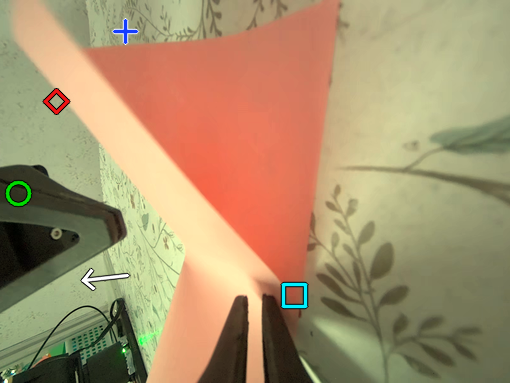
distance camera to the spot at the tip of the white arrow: 23.4 inches
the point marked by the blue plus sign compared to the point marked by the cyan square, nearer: The point marked by the cyan square
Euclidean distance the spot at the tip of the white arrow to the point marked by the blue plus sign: 25.3 inches
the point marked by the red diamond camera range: 16.0 inches
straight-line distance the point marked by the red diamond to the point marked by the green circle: 17.3 inches
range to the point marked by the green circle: 3.9 inches
